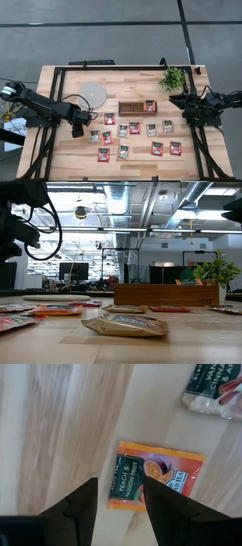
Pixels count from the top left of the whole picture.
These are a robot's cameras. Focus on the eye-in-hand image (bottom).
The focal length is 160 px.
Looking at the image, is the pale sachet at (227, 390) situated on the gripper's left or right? Right
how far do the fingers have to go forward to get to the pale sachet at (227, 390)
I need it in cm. Roughly 3.7 cm
